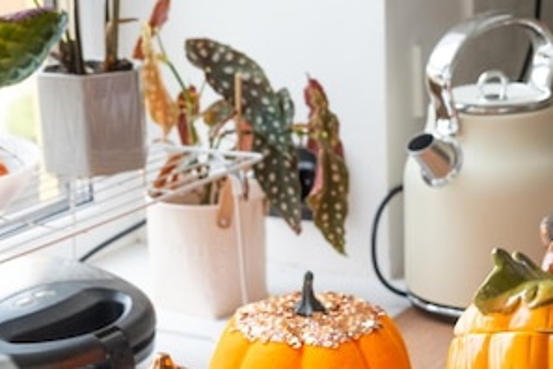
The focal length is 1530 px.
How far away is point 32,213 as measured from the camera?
1613 mm

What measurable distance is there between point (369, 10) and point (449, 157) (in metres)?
0.19

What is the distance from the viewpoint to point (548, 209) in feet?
4.78

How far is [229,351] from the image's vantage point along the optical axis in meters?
1.20

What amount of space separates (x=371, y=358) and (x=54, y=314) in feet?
0.95

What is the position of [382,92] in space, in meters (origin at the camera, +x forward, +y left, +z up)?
(1.55, -0.11, 0.09)

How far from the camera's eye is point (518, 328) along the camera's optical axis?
3.12 ft

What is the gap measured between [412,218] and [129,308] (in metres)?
0.31

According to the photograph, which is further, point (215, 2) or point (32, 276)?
point (215, 2)

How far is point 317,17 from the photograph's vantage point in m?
1.56

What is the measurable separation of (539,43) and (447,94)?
14 centimetres

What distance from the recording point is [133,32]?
5.52 feet

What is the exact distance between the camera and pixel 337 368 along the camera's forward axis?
116 centimetres

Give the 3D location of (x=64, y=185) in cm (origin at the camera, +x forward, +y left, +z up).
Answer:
(164, 22, 0)

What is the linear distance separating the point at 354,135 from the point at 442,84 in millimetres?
187

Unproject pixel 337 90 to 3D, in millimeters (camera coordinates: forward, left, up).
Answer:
(1575, -63, 96)

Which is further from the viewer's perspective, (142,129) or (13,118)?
(13,118)

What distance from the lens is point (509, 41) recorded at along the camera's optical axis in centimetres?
175

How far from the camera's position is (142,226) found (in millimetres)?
1724

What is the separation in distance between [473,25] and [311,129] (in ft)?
0.63

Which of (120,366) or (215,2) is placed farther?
(215,2)
